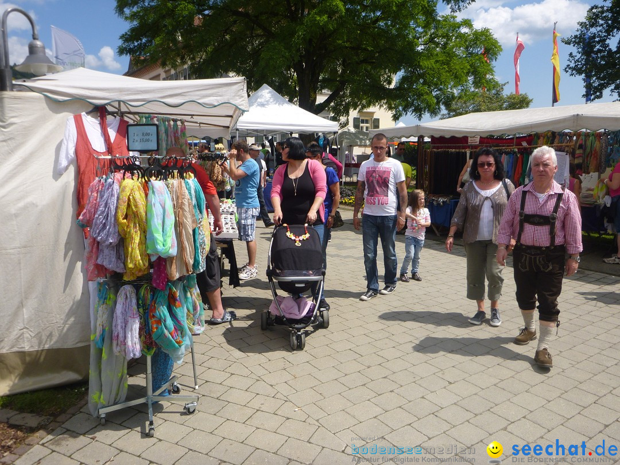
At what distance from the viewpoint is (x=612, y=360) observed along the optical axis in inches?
171

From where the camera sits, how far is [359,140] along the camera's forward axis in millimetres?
24672

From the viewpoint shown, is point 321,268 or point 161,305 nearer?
point 161,305

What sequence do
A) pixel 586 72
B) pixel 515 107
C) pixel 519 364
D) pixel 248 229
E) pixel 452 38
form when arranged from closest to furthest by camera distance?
pixel 519 364 → pixel 248 229 → pixel 452 38 → pixel 586 72 → pixel 515 107

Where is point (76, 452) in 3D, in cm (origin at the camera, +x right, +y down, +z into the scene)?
(-151, 142, 309)

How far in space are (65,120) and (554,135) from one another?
898 cm

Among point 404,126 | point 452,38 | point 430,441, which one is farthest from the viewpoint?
point 452,38

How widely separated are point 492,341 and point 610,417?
1398 millimetres

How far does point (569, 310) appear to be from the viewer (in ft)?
18.8

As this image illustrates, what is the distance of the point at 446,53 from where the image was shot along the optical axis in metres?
16.0

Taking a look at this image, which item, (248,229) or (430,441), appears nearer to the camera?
(430,441)

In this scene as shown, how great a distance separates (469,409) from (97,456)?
2.59 metres

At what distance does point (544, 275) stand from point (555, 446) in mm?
1493

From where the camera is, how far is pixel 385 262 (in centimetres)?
620

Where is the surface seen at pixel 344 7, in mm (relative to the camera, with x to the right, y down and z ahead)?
(1047, -6774, 14383)

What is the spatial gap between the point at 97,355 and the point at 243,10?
15.1 metres

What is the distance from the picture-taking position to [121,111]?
5195mm

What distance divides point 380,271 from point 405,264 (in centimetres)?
65

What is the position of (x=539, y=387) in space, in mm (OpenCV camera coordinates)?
(1857, 1249, 3854)

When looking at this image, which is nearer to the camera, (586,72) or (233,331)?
(233,331)

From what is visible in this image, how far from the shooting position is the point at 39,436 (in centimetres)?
328

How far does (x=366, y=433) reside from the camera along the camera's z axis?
3.25 metres

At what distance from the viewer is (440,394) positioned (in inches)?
148
